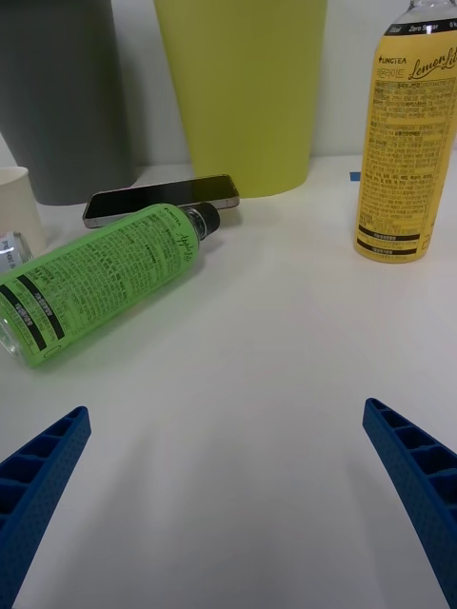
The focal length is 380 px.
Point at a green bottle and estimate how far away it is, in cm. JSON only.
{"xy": [40, 309], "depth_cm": 23.2}
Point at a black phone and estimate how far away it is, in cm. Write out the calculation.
Position in the image: (219, 191)
Endpoints: (84, 212), (236, 189)
Span in the image = √((236 - 84)² + (212 - 189)²) = 154 px
Real span ≈ 16.1 cm
Depth = focal length · real span / span in the image = 380 · 16.1 / 154 = 39.7 cm
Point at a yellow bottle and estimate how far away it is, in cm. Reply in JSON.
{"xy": [411, 124], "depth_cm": 25.3}
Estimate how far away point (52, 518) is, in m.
0.17
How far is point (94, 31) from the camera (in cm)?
43.3
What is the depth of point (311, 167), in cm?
55.3
